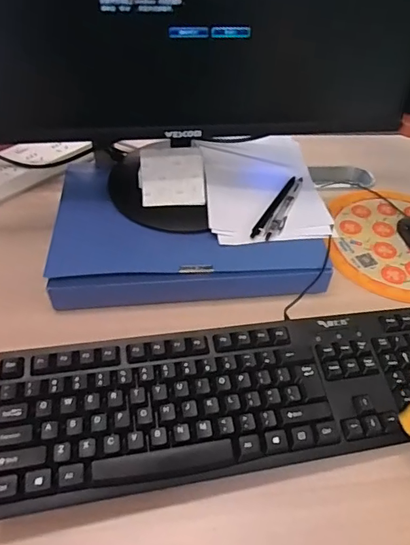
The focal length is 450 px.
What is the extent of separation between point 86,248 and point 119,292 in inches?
2.40

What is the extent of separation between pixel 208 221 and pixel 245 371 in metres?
0.20

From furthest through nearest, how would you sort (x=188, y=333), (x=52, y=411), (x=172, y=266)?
(x=172, y=266)
(x=188, y=333)
(x=52, y=411)

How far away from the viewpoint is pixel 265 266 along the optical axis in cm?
51.1

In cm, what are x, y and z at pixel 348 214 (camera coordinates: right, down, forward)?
(20.8, -8.4, 64.2)

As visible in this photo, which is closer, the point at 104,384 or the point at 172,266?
the point at 104,384

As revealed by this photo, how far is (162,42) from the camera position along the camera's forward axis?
847 millimetres

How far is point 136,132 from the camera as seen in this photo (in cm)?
66.6

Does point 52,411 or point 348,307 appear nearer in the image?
point 52,411

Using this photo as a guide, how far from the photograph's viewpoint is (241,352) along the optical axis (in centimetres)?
43.0

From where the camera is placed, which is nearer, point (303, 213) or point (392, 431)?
point (392, 431)

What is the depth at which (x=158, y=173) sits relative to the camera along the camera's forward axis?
570 mm

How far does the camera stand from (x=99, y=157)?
63.6 centimetres

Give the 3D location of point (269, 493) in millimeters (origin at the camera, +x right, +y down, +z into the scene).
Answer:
(55, 187, 374)

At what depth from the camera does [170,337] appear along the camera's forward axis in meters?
0.43

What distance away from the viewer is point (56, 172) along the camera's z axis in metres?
0.65

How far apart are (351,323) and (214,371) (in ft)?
0.52

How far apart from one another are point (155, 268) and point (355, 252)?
266 mm

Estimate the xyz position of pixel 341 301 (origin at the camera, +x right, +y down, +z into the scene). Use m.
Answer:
(0.159, 0.034, 0.519)

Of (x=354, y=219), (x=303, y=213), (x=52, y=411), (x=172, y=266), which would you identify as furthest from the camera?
(x=354, y=219)

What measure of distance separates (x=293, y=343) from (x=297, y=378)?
0.04 m

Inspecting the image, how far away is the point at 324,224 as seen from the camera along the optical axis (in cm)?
55.2

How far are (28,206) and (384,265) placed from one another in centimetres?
48.7
